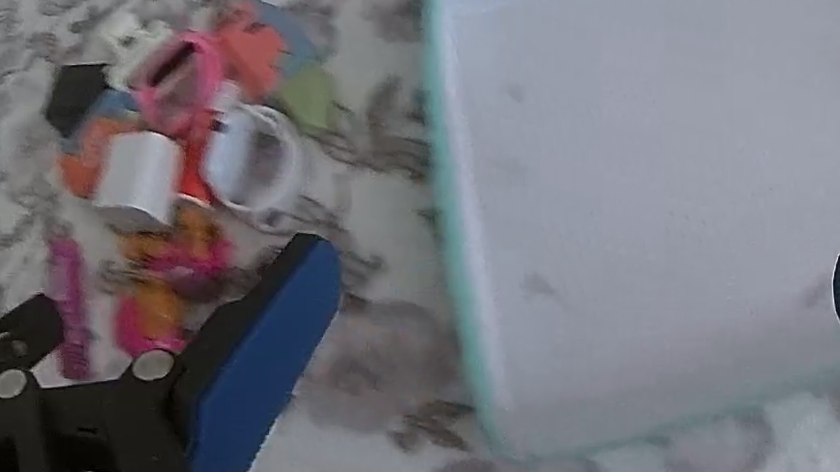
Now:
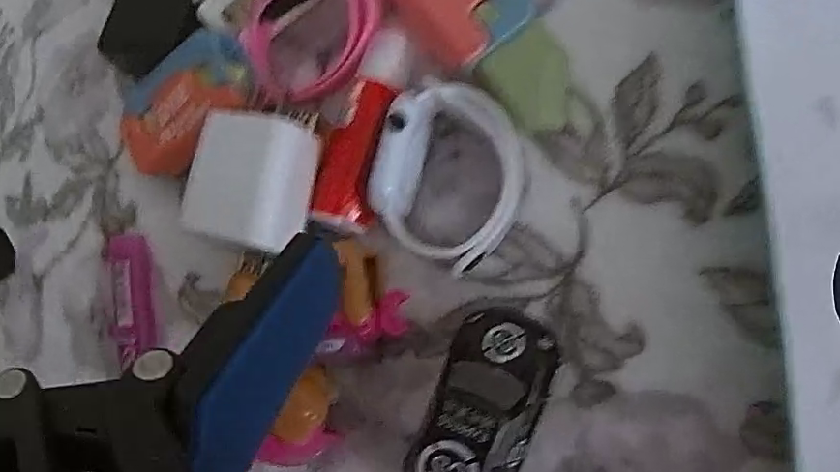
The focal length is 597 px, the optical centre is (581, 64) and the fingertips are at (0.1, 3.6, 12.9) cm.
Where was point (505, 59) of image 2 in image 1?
[290, 86]
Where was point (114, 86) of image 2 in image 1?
[56, 145]
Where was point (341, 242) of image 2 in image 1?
[188, 209]
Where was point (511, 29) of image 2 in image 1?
[295, 68]
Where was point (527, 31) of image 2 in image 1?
[306, 68]
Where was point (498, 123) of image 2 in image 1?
[287, 128]
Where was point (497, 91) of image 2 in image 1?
[285, 107]
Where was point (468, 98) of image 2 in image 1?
[267, 114]
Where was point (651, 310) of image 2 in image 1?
[387, 244]
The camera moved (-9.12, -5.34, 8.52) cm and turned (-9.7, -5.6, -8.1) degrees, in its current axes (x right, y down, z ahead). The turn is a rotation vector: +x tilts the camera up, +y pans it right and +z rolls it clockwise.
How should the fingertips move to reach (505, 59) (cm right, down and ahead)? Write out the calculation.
Match in image 1: (290, 86)
Lens distortion: too large to triangulate
Depth: about 20.7 cm
Right of the camera = (x - centre x) * depth / focal length = (505 - 581) * 20.7 / 597 = -2.6 cm
Down from the camera = (y - centre y) * depth / focal length = (59 - 64) * 20.7 / 597 = -0.2 cm
From the fingertips = (right, down, depth) - fingertips = (-2.6, -0.2, 20.7) - (0.1, 3.6, 12.9) = (-2.7, -3.8, 7.8) cm
Between the fingers? no
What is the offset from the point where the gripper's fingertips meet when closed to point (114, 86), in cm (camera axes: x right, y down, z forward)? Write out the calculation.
Match in image 1: (56, 145)
Lens distortion: noticeable, but triangulation still works here
With the camera's turn undone = (56, 145) rotated by (9.7, 5.6, 8.1) degrees = (152, -24)
Shift in y = -24 - 86 = -110 px
Pixels from centre = -24 - 64 = -88 px
Depth = (focal length * move down - pixels from centre * move ahead) / shift = (597 * (-5.34) - (-88) * 8.52) / (-110) = (-3187.98 - (-749.76)) / (-110) = -2438.22 / (-110) = 22.2 cm
Right of the camera: about -22.4 cm
Down from the camera: about 1.1 cm
From the fingertips = (right, down, depth) - fingertips = (-22.4, 1.1, 22.2) - (0.1, 3.6, 12.9) = (-22.5, -2.5, 9.3) cm
Between the fingers? no
